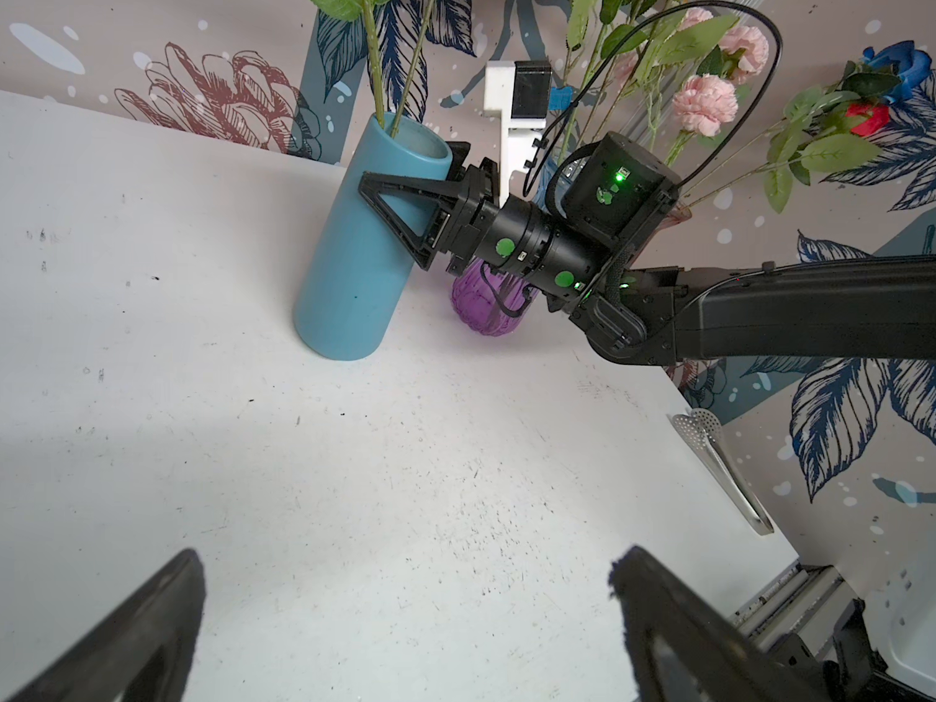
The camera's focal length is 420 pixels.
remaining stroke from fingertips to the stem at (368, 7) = 27.9 centimeters
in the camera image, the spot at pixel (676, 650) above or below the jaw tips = Below
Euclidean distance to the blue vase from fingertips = 29.8 centimeters
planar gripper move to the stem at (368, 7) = Left: 2.3 centimeters, then up: 14.2 centimeters
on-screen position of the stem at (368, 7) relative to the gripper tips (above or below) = Above
